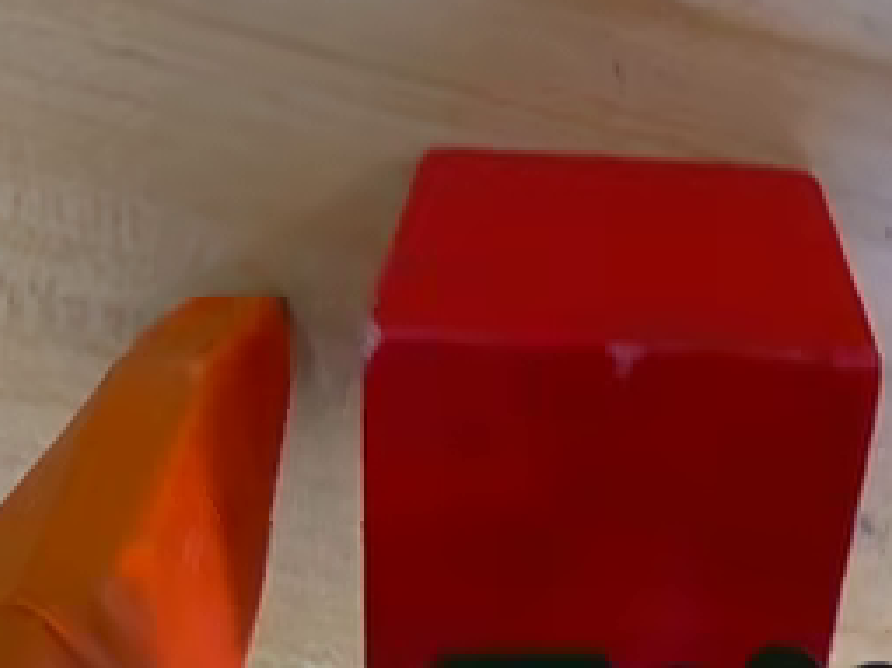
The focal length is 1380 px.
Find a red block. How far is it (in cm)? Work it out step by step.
Location: (624, 354)
Endpoints: (365, 437), (869, 437)
Apparent size = 869 - 365 = 504 px
Actual size ~ 3.9 cm
Distance from the camera = focal length * actual size / apparent size = 1380 * 3.9 / 504 = 10.7 cm
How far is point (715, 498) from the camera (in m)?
0.11
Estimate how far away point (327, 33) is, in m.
0.14
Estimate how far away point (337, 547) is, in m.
0.16
